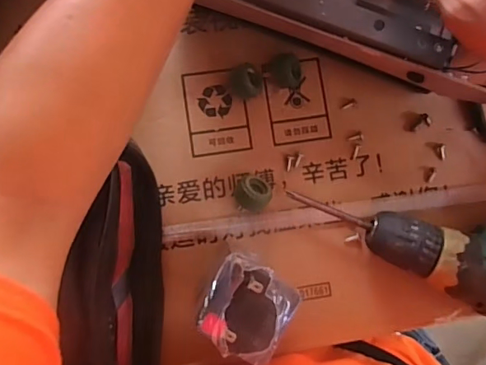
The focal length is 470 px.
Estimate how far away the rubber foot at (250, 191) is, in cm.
37.0
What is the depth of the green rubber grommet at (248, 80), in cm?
38.1
